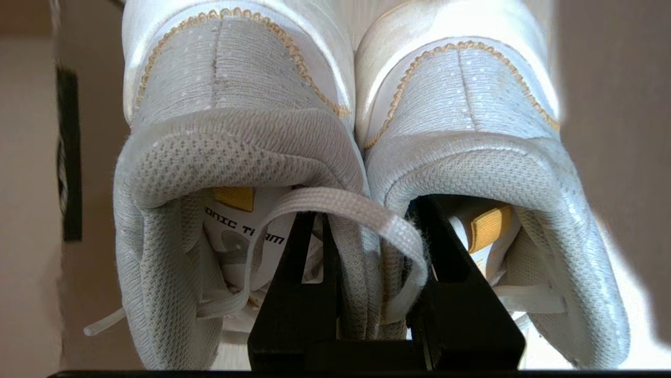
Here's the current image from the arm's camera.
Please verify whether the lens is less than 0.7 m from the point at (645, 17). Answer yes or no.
yes
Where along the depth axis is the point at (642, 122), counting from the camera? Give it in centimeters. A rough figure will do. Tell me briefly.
The camera sees the point at (642, 122) at a depth of 33 cm.
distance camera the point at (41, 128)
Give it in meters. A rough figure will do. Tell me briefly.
Relative to the camera, the point at (41, 128) sits at a depth of 0.31 m.
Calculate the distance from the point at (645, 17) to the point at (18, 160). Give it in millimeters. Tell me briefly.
Taking depth into account, the point at (645, 17) and the point at (18, 160) are 609 mm apart.
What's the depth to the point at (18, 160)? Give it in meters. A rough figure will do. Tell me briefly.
From where the picture was taken, the point at (18, 160) is about 0.31 m away.
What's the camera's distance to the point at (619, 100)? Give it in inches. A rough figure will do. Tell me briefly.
The point at (619, 100) is at a depth of 13 in.
